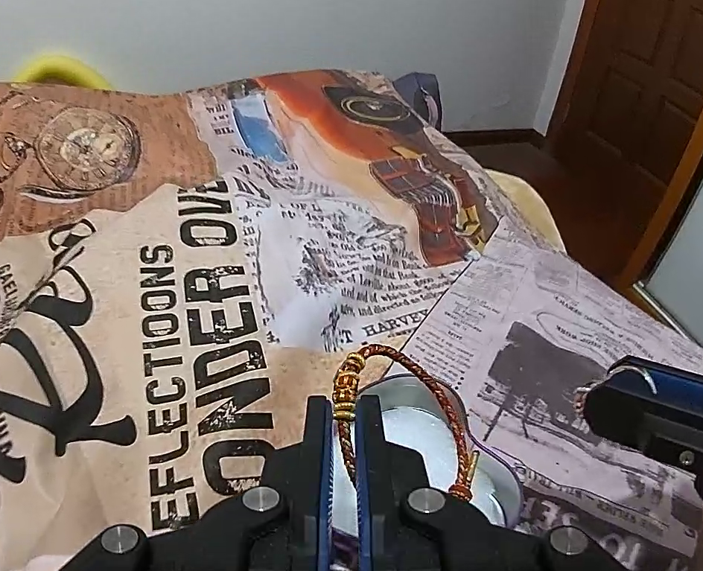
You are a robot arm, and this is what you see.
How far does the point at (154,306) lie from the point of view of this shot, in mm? approx. 264 millimetres
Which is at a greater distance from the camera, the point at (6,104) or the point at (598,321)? the point at (6,104)
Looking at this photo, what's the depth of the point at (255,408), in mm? approx. 220 millimetres
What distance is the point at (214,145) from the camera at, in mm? approx. 554 millimetres
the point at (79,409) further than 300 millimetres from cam no
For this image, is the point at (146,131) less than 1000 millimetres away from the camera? yes
